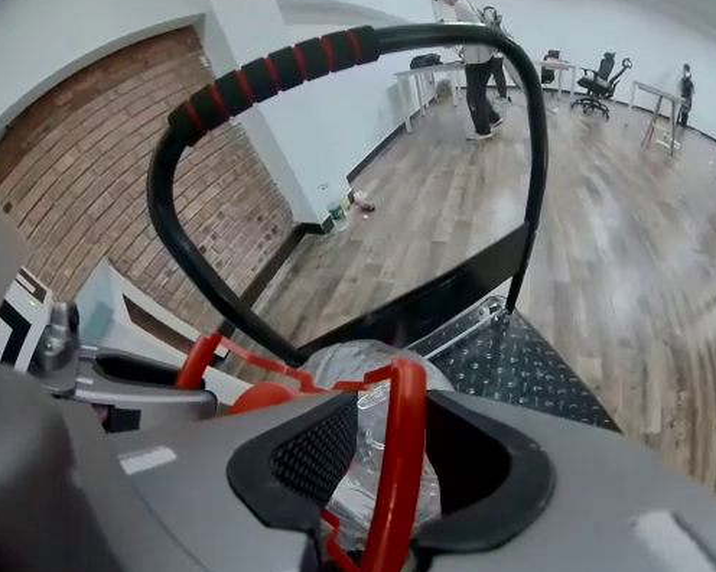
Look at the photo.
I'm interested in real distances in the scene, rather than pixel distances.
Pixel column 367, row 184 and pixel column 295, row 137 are 0.768 m apart.
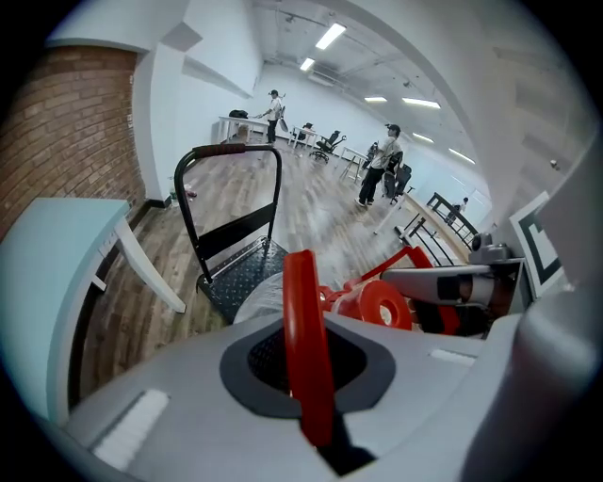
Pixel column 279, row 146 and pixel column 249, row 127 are 1.094 m apart.
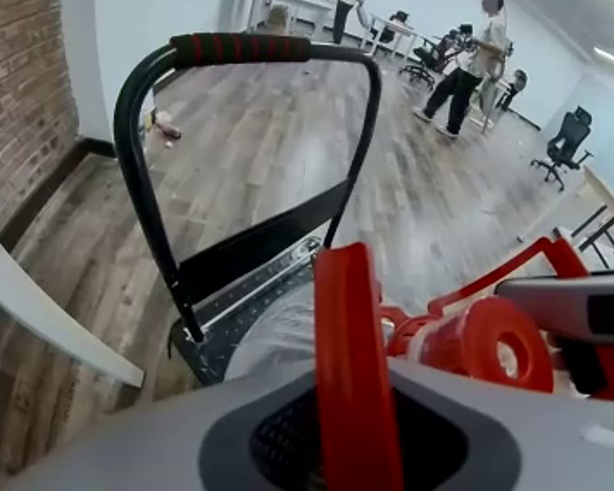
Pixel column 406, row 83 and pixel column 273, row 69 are 2.254 m apart.
